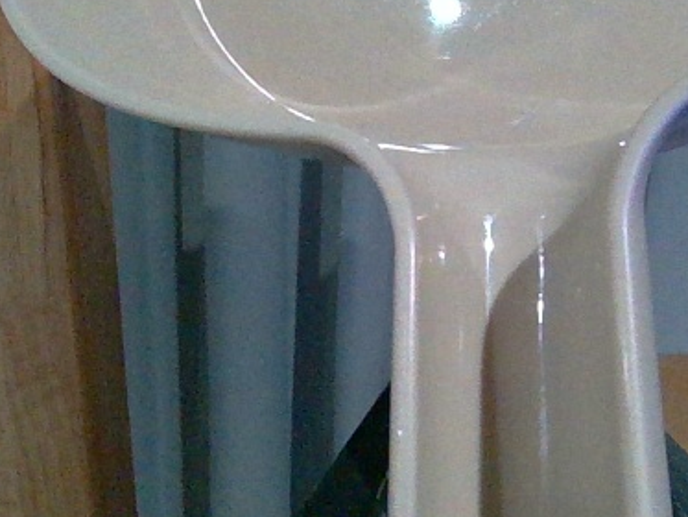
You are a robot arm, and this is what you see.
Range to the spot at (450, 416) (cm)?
8.1cm

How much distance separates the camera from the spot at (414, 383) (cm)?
7.8cm

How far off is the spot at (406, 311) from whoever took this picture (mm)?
81mm

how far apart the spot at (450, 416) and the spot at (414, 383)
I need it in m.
0.006m

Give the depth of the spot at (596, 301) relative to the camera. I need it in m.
0.075m

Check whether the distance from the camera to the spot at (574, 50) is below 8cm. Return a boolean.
False

